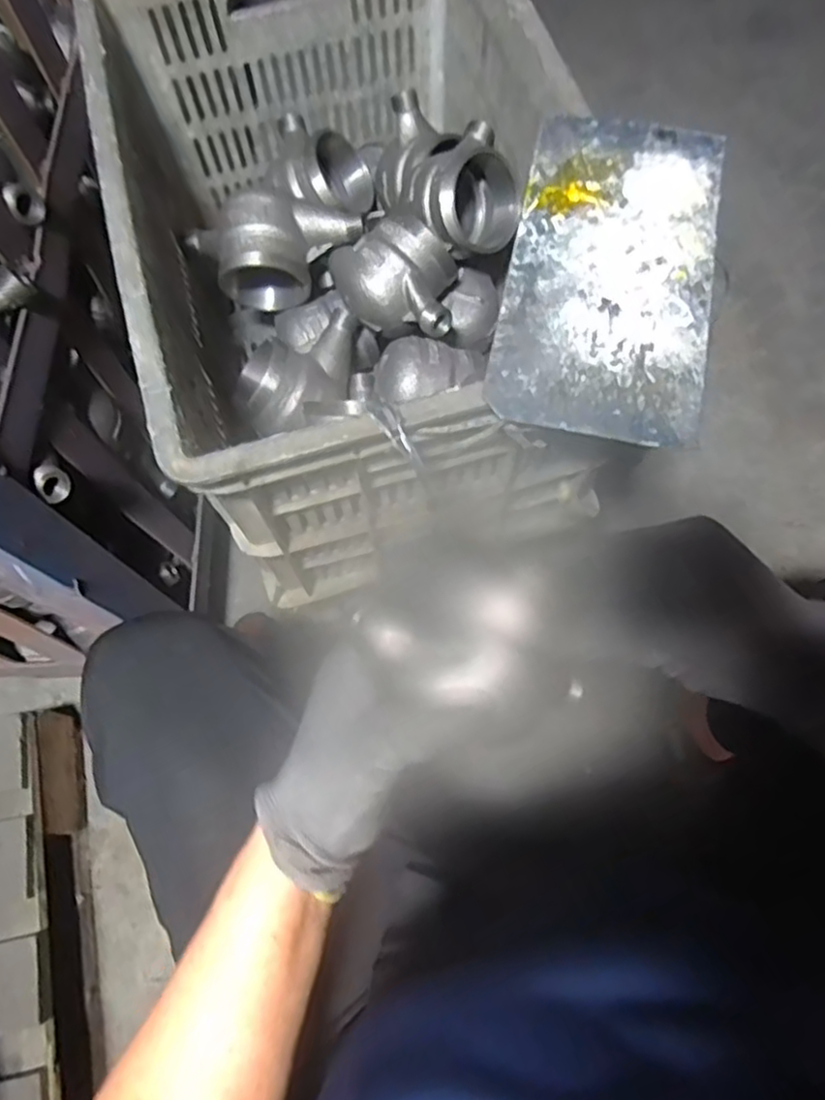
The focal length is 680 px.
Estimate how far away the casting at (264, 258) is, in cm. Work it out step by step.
Opposite edges: (334, 208), (238, 304)
True size ≈ 12.0 cm
Size in pixels = √((334 − 238)² + (304 − 208)²) = 136 px
Distance = focal length × true size / size in pixels = 680 × 12.0 / 136 = 60.0 cm
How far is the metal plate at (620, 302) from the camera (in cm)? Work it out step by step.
Opposite edges: (642, 122), (585, 435)
True size ≈ 19.3 cm
Size in pixels = √((642 − 585)² + (435 − 122)²) = 318 px
Distance = focal length × true size / size in pixels = 680 × 19.3 / 318 = 41.3 cm
